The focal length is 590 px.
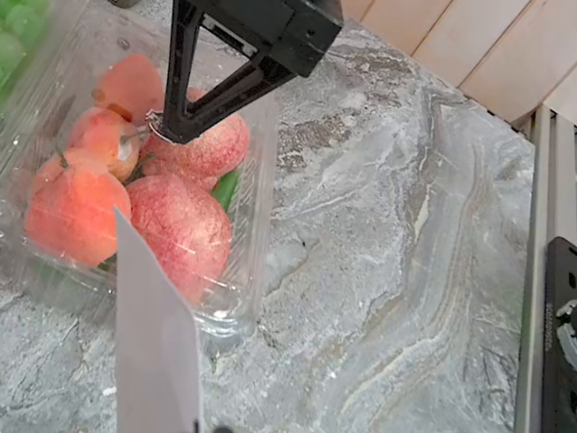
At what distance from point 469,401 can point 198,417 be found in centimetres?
31.8

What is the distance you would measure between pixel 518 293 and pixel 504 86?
291 mm

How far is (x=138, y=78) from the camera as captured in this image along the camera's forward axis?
334 mm

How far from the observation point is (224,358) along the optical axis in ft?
1.06

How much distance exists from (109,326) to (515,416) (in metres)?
0.26

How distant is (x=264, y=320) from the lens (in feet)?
1.14

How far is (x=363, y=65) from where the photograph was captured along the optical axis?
1.840ft

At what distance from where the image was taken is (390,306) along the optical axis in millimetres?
400

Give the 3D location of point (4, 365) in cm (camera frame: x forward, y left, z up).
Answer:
(26.5, 12.9, -6.2)

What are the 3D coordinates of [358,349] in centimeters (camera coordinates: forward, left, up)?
(37.0, -3.7, -6.9)

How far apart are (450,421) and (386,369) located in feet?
0.14

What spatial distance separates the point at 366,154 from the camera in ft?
1.58

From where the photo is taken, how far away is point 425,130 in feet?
1.77

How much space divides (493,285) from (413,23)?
32.5 cm

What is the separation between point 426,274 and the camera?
1.425 ft

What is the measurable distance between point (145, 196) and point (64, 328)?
0.241 feet

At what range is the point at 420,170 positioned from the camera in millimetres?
504

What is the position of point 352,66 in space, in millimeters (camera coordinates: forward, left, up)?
(551, -56, 131)
